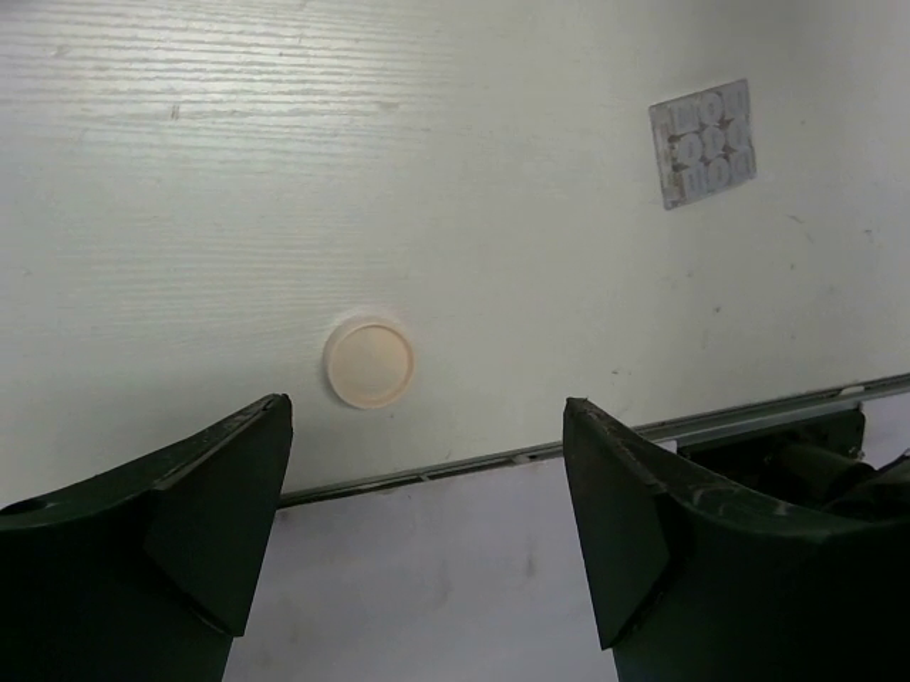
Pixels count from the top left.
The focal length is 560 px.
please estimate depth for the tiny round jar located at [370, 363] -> The camera is 30.4 cm from the tiny round jar located at [370, 363].
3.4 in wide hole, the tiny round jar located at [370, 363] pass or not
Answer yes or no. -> Yes.
